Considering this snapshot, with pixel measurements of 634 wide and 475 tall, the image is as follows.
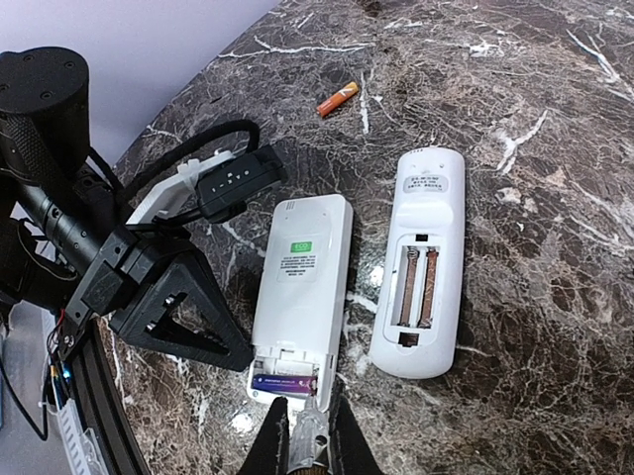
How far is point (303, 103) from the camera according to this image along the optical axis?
31.5 cm

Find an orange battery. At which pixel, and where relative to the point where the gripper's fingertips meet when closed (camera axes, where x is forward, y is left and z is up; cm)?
[337,99], offset (19.0, -2.6, 17.5)

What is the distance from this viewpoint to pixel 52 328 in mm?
365

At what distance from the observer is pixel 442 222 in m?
0.18

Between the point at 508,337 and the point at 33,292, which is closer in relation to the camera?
the point at 508,337

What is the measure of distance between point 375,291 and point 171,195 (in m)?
0.13

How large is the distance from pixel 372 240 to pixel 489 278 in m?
0.08

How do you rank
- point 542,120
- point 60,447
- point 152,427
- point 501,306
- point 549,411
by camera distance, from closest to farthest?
1. point 549,411
2. point 501,306
3. point 542,120
4. point 152,427
5. point 60,447

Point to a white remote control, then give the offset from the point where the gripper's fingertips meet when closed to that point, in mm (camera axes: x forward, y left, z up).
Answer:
[301,276], offset (114, 4, 28)

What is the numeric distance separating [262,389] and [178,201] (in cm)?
12.4

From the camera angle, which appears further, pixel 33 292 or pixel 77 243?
pixel 33 292

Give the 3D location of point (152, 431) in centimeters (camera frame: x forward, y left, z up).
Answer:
(22.5, 12.6, -15.7)

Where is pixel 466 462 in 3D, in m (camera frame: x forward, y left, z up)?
(0.133, -0.081, -0.114)

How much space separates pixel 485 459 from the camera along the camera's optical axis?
5.09 inches

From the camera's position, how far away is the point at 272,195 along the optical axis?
27.6cm

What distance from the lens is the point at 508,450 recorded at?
12.6cm

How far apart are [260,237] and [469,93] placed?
203 mm

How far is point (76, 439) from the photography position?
0.837 ft

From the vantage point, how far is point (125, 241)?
5.86 inches
